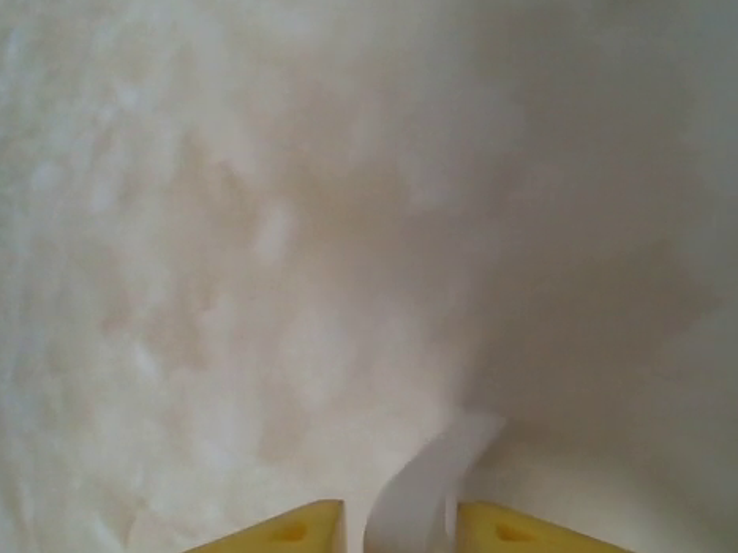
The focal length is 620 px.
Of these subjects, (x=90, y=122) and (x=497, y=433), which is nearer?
(x=497, y=433)

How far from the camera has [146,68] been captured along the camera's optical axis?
0.182 m

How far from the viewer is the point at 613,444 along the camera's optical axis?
9.6 cm

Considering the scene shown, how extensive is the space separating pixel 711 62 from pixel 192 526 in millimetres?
183

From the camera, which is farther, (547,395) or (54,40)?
(54,40)

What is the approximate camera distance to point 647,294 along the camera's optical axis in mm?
90

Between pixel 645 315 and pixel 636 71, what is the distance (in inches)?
1.40

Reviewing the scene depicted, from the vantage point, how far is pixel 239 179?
0.513 feet

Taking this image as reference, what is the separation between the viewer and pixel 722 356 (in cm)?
8.4

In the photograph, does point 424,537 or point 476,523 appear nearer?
point 476,523

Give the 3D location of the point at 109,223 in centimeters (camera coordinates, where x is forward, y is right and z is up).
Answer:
(20.7, -8.4, 1.7)

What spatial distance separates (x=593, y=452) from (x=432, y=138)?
0.202ft

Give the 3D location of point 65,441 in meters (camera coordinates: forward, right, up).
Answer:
(0.256, -0.124, -0.068)

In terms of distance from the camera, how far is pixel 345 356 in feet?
0.448

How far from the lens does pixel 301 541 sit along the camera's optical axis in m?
0.077

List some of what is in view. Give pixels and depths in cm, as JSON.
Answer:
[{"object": "thin white strip", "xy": [405, 528], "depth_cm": 11.2}]

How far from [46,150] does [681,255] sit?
22.7 centimetres

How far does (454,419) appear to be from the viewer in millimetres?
117
